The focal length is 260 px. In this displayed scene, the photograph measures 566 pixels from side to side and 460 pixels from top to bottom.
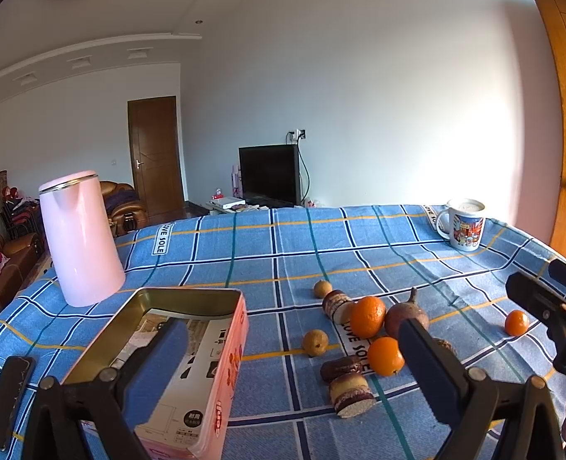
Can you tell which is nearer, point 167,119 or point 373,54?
point 373,54

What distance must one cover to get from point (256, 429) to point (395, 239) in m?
0.446

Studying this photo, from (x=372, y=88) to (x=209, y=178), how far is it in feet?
8.604

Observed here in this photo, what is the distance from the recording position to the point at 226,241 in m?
0.486

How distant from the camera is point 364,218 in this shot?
52.7cm

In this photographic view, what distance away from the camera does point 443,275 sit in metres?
0.356

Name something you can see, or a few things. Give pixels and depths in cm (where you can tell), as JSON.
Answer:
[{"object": "blue checked tablecloth", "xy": [299, 246], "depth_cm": 47.8}, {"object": "pink kettle", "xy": [79, 238], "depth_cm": 30.6}, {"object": "printed mug", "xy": [465, 223], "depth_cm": 42.2}, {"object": "open pink tin", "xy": [203, 373], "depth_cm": 21.3}, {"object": "black phone", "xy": [6, 400]}, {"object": "purple round fruit", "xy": [406, 317]}]

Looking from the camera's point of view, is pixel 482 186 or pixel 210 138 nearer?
pixel 482 186

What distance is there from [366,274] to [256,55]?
236.8 centimetres

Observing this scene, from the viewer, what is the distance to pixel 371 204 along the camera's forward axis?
4.832 ft

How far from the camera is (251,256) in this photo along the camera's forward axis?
1.512ft

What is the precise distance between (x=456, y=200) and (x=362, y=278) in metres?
0.321

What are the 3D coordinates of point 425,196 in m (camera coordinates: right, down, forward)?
(0.745, -0.190, 1.184)

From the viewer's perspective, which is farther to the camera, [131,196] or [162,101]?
[162,101]

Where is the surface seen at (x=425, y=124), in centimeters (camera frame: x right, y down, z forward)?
(71.8, -55.4, 106.9)

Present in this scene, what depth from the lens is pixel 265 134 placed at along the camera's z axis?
214.0 cm

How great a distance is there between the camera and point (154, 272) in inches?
16.71

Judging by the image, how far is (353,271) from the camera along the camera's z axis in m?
0.397
